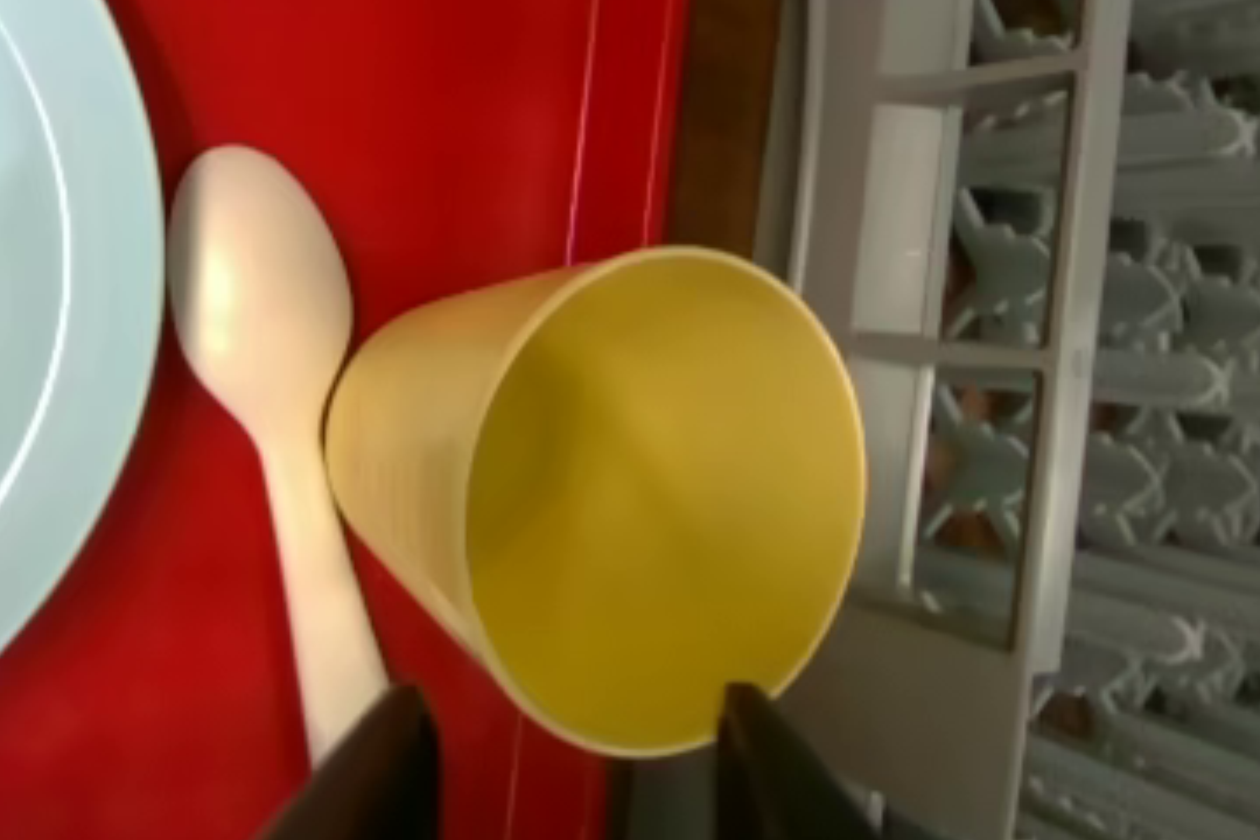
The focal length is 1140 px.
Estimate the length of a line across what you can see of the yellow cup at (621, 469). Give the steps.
Actual size ~ 7.3 cm
Edges: (453, 632), (796, 301)
Size in pixels = sqrt((796 - 453)**2 + (632 - 301)**2) = 477 px
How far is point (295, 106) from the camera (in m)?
0.221
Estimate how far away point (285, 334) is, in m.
0.212
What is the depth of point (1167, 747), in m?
0.332
